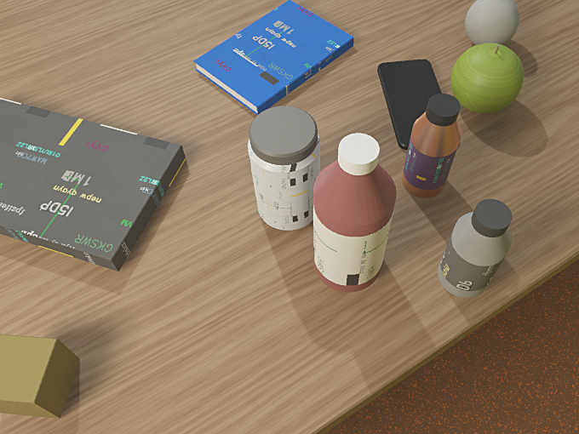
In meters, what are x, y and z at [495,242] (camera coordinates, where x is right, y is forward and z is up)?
(0.172, 0.442, -0.022)

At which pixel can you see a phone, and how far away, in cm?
(407, 94), 65.5 cm

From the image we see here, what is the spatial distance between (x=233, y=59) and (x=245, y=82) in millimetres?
46

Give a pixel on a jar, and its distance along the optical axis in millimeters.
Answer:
(284, 165), 475 millimeters

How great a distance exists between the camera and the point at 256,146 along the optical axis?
469mm

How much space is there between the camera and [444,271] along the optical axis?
19.96 inches

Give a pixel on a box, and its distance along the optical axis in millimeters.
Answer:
[64,179], 582 millimeters

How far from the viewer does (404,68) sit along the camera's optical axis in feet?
2.231

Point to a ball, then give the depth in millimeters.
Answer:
(492, 19), 655 millimeters

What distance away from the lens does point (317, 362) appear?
486 millimetres

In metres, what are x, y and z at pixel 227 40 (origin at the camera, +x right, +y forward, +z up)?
(-0.081, 0.713, 0.234)

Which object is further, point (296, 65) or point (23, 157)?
point (296, 65)

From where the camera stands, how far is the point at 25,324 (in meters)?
0.519

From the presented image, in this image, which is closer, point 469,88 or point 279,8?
point 469,88

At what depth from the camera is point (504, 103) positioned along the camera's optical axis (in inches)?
23.77

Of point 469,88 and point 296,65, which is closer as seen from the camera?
point 469,88

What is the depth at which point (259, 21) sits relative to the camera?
2.401 ft

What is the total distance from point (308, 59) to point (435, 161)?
24.7cm

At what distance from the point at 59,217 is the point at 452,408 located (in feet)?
2.687

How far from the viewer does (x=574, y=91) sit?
25.89 inches

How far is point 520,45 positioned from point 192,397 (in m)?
0.600
